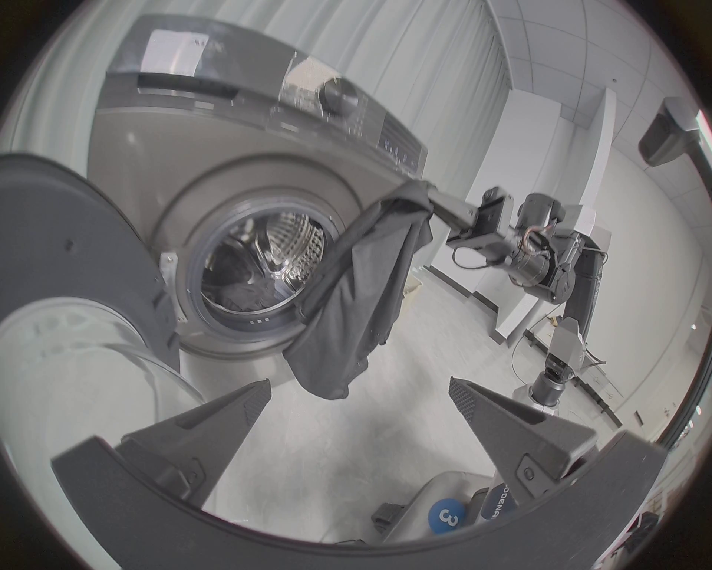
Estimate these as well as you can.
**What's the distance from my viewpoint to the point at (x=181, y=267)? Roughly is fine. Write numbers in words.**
Twenty-two centimetres.

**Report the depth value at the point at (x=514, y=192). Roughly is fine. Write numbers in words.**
One hundred seventy-two centimetres.

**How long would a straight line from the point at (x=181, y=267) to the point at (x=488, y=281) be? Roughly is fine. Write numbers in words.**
Two hundred eighty-two centimetres.

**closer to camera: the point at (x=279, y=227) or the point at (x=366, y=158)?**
The point at (x=366, y=158).

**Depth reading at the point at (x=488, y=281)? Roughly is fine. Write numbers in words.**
Two hundred twenty-two centimetres.

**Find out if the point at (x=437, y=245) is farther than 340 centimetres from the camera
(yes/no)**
No.

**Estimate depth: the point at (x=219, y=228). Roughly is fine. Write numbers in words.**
Twenty-three centimetres.

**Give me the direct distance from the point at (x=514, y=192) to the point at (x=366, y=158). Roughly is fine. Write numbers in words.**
Two hundred forty-six centimetres.

